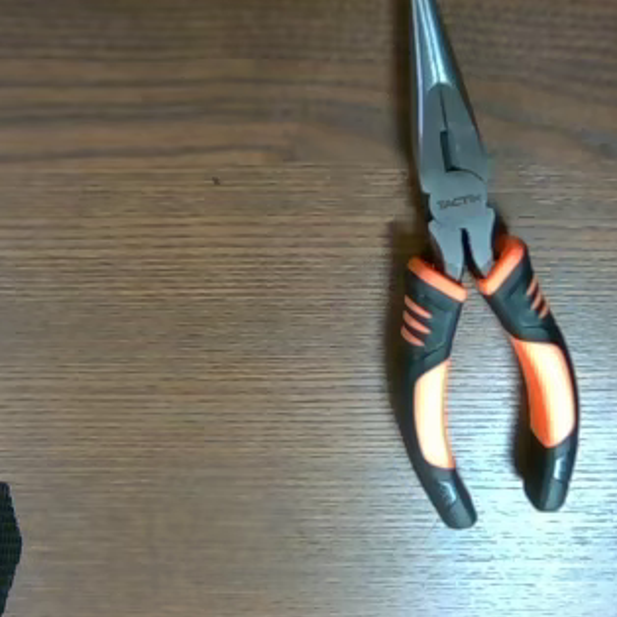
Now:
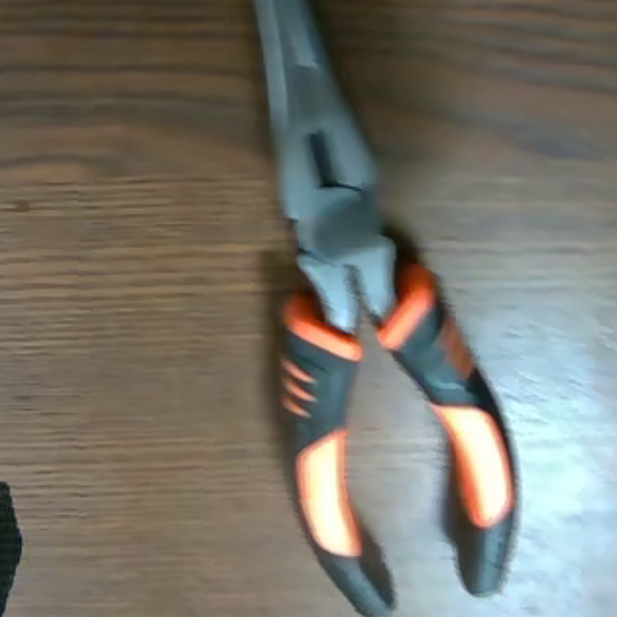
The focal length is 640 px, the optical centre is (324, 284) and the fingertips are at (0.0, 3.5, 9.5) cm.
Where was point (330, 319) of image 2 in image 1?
[445, 270]
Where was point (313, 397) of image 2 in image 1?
[429, 330]
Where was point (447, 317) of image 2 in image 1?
[531, 272]
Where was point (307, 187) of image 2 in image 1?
[437, 170]
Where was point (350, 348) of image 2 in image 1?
[461, 292]
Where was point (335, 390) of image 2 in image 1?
[445, 325]
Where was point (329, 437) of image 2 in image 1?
[438, 366]
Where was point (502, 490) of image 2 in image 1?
[568, 413]
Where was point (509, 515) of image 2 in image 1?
[573, 435]
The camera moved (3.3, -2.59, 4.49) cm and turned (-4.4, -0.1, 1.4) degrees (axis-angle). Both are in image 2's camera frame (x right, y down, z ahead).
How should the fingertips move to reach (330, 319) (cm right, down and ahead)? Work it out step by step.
Same point in image 1: (445, 270)
Lens distortion: small
With the camera's turn undone = (445, 270) rotated by (4.4, 0.1, -1.4) degrees = (446, 218)
Parallax in x = 446 - 330 = 116 px
Pixels from centre = 446 - 324 = 122 px
Depth = (focal length * move right - pixels from centre * move ahead) / parallax = (640 * 3.3 - 122 * 4.49) / 116 = (2112 - 547.78) / 116 = 1564.22 / 116 = 13.5 cm
Right of the camera = (x - centre x) * depth / focal length = (330 - 324) * 13.5 / 640 = 0.1 cm
Down from the camera = (y - centre y) * depth / focal length = (319 - 284) * 13.5 / 640 = 0.7 cm
Offset = (right, down, depth) - fingertips = (0.1, 0.7, 13.5) - (0.0, 3.5, 9.5) = (0.1, -2.8, 4.0) cm
Would closing now pinch that exact spot? no
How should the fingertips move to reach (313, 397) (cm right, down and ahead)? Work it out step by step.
Same point in image 1: (429, 330)
Lens distortion: small
With the camera's turn undone = (429, 330) rotated by (4.4, 0.1, -1.4) degrees = (430, 278)
Parallax in y = 278 - 397 = -119 px
Pixels from centre = 278 - 284 = -6 px
Depth = (focal length * move down - pixels from centre * move ahead) / parallax = (640 * (-2.59) - (-6) * 4.49) / (-119) = (-1657.6 - (-26.94)) / (-119) = -1630.66 / (-119) = 13.7 cm
Right of the camera = (x - centre x) * depth / focal length = (313 - 324) * 13.7 / 640 = -0.2 cm
Down from the camera = (y - centre y) * depth / focal length = (397 - 284) * 13.7 / 640 = 2.4 cm
Offset = (right, down, depth) - fingertips = (-0.2, 2.4, 13.7) - (0.0, 3.5, 9.5) = (-0.2, -1.1, 4.2) cm
Would closing now pinch that exact spot? no
